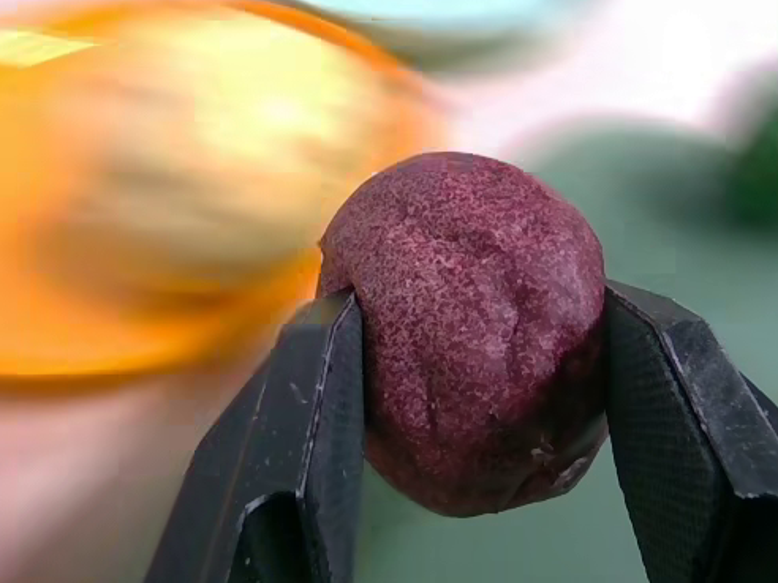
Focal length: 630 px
Quick question, how long is the dark red fruit at (472, 327), in cm?
=> 6.0
Let me know whether the dark red fruit at (472, 327) exceeds 8.8 cm in width.
=> no
